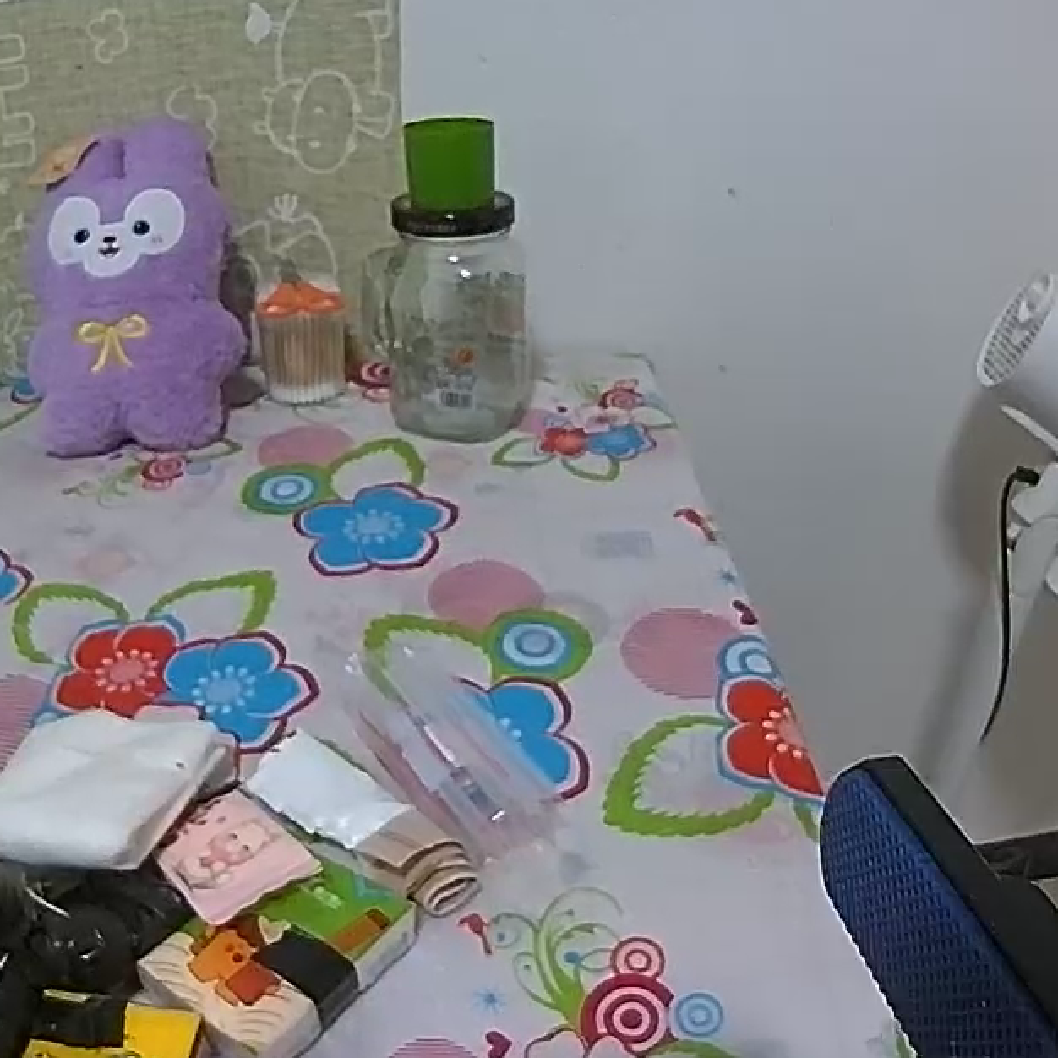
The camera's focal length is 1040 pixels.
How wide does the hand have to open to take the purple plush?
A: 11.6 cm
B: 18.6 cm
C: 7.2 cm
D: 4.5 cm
A
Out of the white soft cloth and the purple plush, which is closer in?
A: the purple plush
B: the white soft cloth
B
